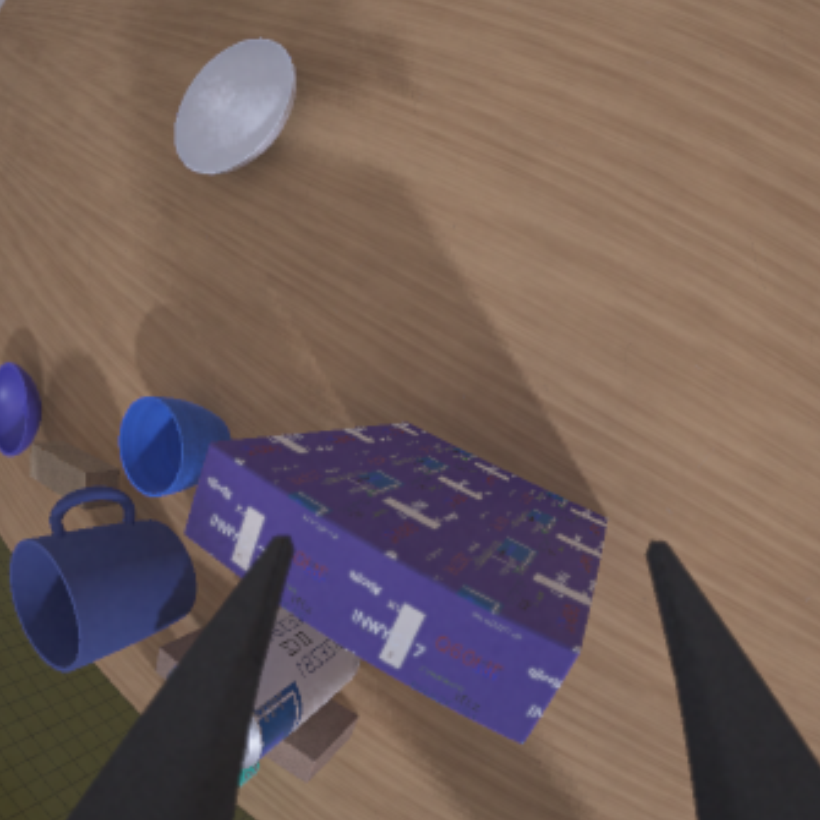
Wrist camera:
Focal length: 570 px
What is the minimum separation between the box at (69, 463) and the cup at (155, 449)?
about 3.2 inches
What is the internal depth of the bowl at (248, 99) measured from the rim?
about 1.0 inches
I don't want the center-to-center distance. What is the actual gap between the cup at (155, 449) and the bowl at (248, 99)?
about 6.1 inches
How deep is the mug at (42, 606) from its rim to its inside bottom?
about 4.5 inches
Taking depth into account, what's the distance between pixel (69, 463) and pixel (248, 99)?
about 12.7 inches
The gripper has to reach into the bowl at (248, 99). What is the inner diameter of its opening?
about 4.2 inches
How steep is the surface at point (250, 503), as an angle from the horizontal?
about 0 deg
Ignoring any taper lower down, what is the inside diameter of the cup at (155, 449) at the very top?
about 2.4 inches
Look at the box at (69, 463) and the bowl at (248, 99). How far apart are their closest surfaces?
about 9.7 inches
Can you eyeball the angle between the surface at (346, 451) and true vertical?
about 0 deg
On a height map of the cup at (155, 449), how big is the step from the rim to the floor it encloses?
about 2.2 inches
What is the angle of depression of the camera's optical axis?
about 68 deg
